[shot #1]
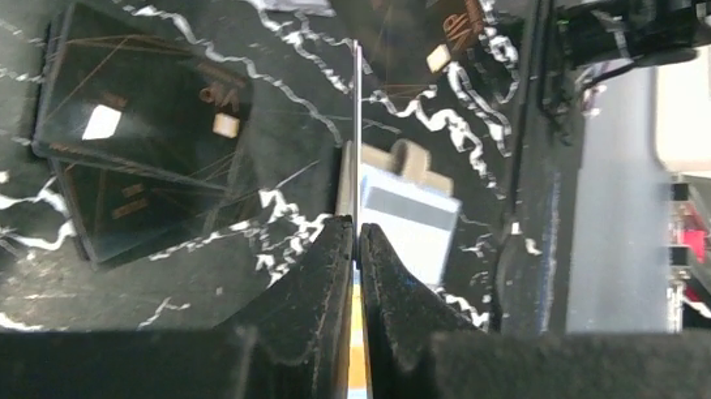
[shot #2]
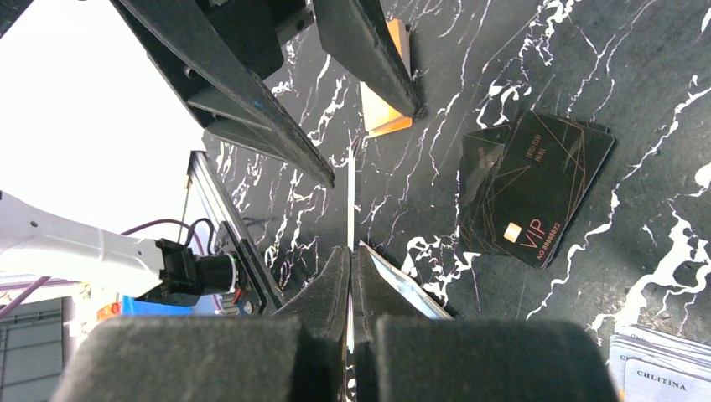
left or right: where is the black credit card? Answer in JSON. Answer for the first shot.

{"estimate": "left"}

